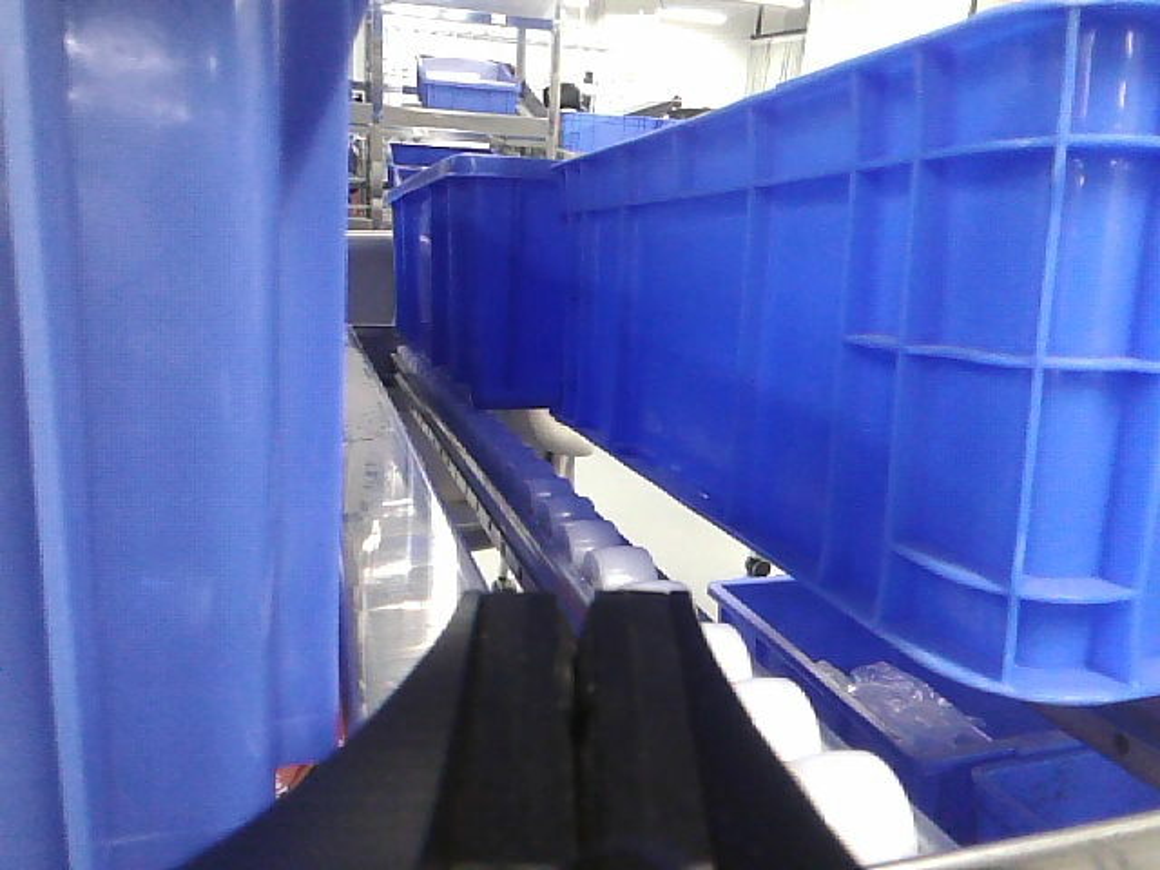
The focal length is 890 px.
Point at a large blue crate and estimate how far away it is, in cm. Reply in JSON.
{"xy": [867, 312], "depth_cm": 26.9}
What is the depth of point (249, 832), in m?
0.066
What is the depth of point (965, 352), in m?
0.230
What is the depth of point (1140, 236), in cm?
21.1
